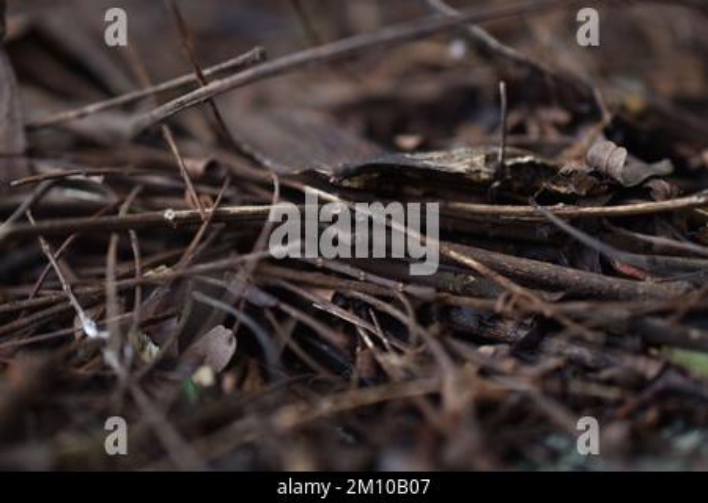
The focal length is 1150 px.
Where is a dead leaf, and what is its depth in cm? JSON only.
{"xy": [623, 164], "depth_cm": 40.8}
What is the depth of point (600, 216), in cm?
39.8
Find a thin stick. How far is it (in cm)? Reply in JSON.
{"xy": [154, 88], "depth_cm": 45.3}
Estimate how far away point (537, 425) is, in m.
0.354
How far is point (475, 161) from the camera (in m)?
0.412
